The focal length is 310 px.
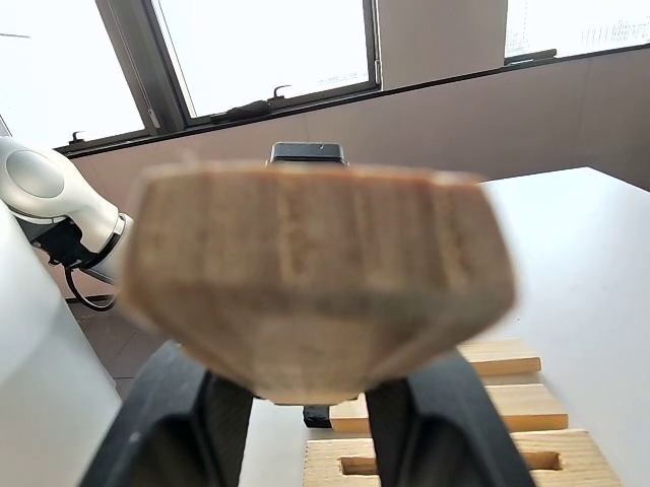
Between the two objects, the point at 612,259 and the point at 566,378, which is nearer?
the point at 566,378

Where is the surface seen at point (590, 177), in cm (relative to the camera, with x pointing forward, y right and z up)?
(68.7, 60.5, 18.6)

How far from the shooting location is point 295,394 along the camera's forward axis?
6.9 cm

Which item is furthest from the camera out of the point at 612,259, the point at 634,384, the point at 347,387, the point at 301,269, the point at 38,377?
the point at 612,259

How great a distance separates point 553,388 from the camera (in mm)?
303

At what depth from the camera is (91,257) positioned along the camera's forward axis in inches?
12.90

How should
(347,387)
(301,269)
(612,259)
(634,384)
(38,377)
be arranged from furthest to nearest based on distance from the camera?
(612,259), (634,384), (38,377), (347,387), (301,269)

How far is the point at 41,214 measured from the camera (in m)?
0.272

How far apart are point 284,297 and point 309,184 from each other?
0.015m

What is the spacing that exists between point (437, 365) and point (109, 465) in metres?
0.060

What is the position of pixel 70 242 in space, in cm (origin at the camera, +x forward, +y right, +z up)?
(31.3, -25.3, 1.8)

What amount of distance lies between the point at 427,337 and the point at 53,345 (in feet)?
0.882

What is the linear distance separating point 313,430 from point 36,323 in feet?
0.816

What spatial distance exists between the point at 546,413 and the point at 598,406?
0.193 feet

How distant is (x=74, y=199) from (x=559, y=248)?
2.119ft

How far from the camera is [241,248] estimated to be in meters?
0.040

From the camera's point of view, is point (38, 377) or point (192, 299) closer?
point (192, 299)

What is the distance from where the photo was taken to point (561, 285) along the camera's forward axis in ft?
1.378

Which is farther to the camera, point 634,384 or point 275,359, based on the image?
point 634,384

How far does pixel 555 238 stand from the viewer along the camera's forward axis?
0.516m

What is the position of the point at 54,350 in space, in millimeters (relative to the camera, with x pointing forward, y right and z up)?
(216, -186, -63)

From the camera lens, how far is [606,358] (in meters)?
0.318

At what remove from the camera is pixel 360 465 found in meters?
0.260
